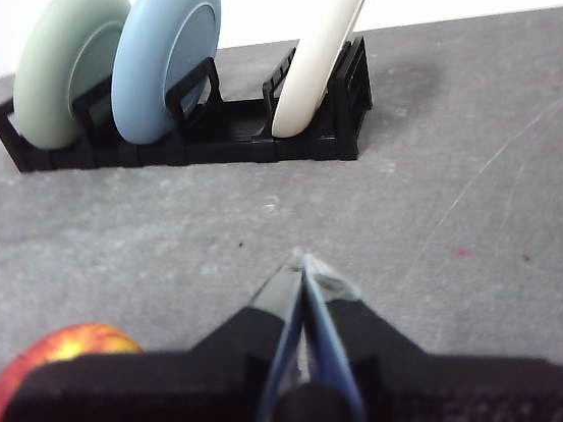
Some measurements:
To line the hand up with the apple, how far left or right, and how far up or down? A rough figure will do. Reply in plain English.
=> Shift it 121 mm to the left and 81 mm down.
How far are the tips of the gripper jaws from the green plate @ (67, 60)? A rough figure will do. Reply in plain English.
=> approx 396 mm
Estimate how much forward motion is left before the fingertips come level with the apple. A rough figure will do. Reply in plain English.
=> Estimated 56 mm.
